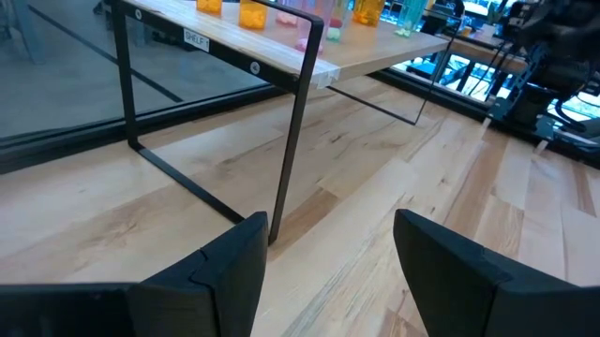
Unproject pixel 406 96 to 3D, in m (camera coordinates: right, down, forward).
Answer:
(0.230, -0.167, 0.675)

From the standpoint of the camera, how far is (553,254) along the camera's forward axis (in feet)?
1.086

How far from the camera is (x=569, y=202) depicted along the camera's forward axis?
17.14 inches

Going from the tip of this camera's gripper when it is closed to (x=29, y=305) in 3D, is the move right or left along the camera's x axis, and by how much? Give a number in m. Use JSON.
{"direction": "left", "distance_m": 0.043}

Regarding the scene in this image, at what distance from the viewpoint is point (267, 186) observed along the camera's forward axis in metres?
0.325

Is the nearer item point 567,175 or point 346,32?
point 346,32

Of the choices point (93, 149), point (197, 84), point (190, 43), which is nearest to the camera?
point (190, 43)

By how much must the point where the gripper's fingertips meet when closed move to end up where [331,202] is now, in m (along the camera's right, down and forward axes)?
(0.020, 0.014, 0.215)

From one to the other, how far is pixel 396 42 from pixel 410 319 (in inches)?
11.51

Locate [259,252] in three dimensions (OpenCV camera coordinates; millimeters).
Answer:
(-13, 24, 90)

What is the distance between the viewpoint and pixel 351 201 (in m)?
0.333

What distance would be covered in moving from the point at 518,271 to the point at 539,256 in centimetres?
34.2

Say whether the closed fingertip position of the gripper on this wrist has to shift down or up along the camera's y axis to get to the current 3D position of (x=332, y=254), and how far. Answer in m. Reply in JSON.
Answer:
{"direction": "down", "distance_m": 0.054}

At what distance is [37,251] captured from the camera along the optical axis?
0.699 ft

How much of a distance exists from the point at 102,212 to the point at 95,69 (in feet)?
8.637

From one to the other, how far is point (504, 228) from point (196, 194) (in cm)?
34.5

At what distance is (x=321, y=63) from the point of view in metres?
0.211

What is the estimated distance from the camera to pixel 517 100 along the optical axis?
0.597 meters

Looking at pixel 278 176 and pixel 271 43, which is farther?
pixel 278 176

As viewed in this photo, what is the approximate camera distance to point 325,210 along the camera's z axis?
313 mm

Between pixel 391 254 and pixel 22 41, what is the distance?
3.020 meters

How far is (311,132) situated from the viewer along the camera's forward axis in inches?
17.50

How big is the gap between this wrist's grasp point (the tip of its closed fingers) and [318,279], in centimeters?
14.9

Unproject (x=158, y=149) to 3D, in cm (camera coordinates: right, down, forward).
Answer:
(-16.1, -2.5, 33.9)

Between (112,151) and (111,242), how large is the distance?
0.129 metres

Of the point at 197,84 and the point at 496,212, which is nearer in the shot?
the point at 496,212

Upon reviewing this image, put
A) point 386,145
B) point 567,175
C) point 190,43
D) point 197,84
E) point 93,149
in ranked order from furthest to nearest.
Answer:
point 197,84 → point 567,175 → point 386,145 → point 93,149 → point 190,43
